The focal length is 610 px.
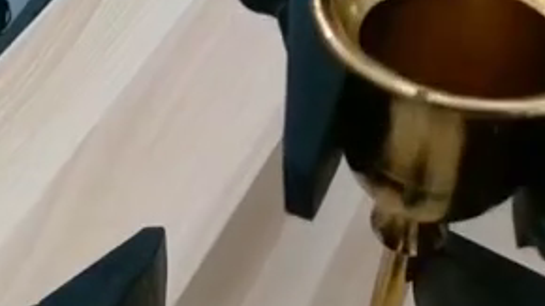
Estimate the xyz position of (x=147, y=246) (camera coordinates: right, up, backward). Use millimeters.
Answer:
(-20, -15, -95)

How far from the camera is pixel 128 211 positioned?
14.01 inches

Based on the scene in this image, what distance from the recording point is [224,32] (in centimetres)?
41.1

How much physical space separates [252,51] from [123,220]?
0.463ft

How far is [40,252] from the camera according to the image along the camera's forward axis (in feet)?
1.121

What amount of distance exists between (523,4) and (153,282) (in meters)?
0.065

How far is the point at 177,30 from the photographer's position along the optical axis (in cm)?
40.9

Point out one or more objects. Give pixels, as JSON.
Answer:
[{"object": "flared cup", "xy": [483, 42]}]

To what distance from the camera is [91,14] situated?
1.350 ft

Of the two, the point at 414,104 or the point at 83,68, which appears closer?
the point at 414,104

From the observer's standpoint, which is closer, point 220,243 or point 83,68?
point 220,243

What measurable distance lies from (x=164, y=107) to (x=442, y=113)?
0.331 m

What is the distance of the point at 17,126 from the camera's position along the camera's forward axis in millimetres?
373

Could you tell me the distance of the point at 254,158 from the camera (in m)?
0.375

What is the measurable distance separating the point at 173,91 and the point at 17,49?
112 millimetres

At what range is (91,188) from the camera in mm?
360

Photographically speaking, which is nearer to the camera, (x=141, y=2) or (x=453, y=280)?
(x=453, y=280)

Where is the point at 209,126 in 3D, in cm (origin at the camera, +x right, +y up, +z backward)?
(-4.0, 1.7, -38.1)
